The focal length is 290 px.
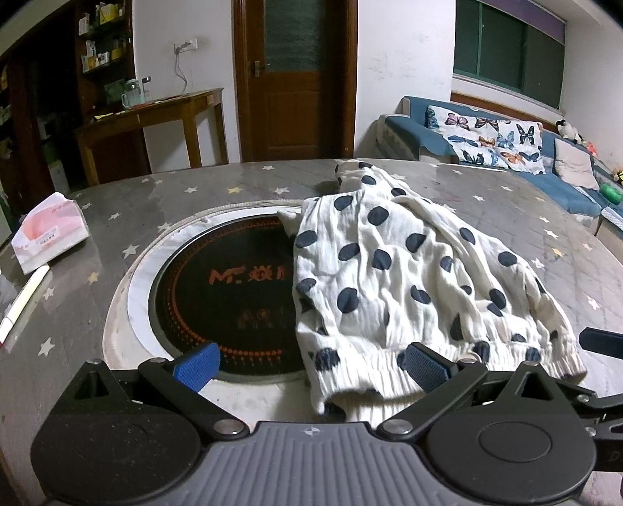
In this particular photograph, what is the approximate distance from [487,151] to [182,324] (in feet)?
7.149

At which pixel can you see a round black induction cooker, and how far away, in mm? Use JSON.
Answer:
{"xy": [219, 289], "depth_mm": 267}

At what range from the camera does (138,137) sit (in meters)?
1.868

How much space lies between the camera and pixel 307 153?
231.6 centimetres

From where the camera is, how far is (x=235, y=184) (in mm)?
456

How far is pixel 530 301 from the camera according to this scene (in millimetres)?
221

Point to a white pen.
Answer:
[23, 303]

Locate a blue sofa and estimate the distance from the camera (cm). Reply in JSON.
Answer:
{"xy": [420, 133], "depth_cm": 135.9}

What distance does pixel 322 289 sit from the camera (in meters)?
0.241

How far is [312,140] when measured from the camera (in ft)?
7.360

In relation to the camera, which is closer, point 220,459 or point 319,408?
point 220,459

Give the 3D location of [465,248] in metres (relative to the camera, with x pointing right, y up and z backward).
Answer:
(0.143, 0.023, -0.248)

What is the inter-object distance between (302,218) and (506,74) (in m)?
3.440

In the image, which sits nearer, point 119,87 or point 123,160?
point 119,87

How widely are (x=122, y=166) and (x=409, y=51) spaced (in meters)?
2.485

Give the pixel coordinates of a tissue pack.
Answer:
(50,229)

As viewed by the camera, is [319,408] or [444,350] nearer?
[319,408]

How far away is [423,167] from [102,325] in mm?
581

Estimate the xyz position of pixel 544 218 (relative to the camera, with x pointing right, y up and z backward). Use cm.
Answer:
(41.2, 9.8, -39.1)

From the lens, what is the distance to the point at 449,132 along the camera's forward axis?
67.19 inches

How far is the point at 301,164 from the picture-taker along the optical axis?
520 millimetres
